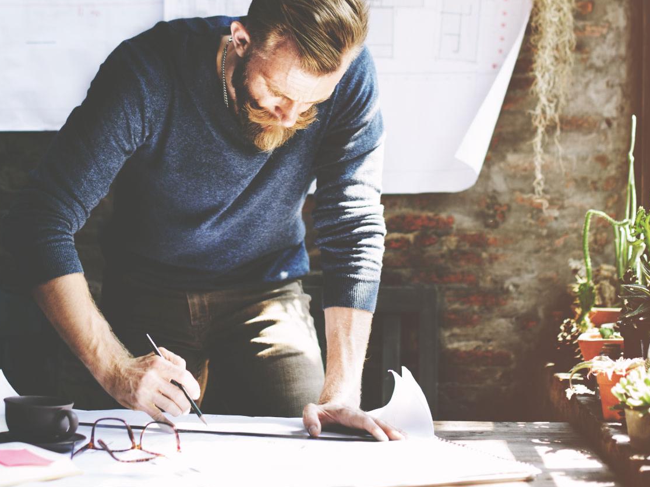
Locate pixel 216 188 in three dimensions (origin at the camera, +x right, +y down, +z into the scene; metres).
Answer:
(-0.25, -0.13, 2.01)

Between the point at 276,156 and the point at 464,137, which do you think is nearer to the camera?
the point at 276,156

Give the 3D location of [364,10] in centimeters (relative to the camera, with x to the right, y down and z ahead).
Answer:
(8, -49, 183)

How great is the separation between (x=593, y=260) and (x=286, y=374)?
4.74ft

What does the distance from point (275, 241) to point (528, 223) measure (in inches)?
47.0

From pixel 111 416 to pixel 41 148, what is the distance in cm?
154

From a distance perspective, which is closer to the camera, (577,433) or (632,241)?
(577,433)

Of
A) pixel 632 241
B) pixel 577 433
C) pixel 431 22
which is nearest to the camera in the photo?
pixel 577 433

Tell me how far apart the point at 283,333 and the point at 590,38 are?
1.60 m

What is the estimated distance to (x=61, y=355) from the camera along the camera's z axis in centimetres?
297

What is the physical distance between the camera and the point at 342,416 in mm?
1616

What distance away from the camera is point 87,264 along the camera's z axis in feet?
9.88

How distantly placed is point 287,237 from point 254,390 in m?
0.39

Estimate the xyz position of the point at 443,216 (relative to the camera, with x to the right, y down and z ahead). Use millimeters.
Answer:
(413, -95, 3007)

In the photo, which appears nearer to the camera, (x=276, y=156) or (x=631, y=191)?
(x=276, y=156)

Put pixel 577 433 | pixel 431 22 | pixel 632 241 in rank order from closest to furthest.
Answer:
pixel 577 433 < pixel 632 241 < pixel 431 22

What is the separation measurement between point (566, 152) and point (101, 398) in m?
1.73

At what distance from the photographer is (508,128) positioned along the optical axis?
9.75ft

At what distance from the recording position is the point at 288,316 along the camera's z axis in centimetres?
214

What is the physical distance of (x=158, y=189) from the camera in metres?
2.01

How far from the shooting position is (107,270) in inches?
87.2

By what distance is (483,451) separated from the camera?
160cm

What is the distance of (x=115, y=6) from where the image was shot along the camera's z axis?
2.87 meters
